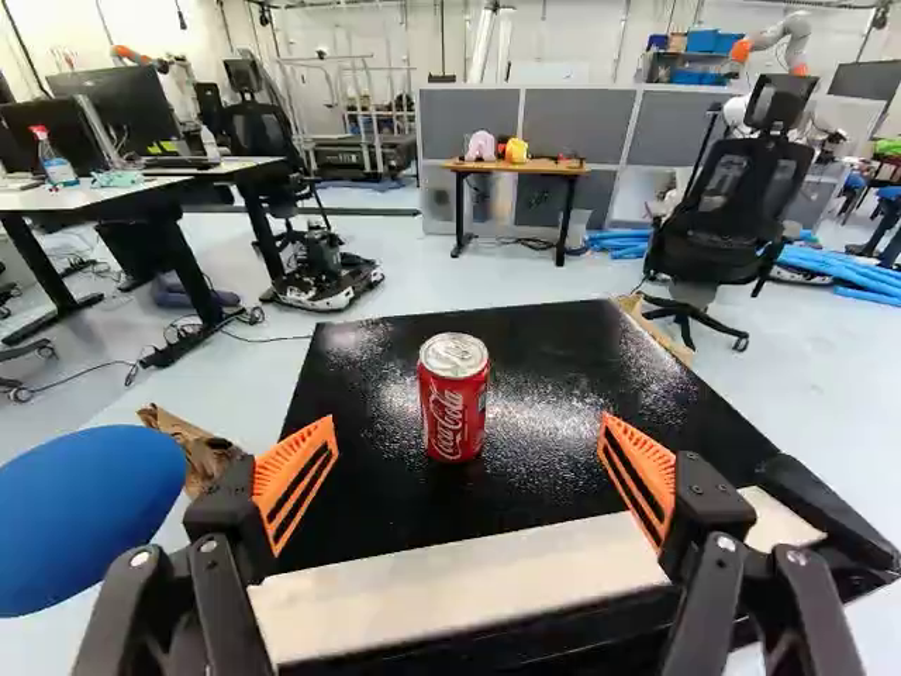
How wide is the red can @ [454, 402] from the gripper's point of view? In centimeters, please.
5.5 centimeters
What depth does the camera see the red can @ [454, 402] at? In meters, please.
0.256 meters
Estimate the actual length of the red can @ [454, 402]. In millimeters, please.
116 millimeters
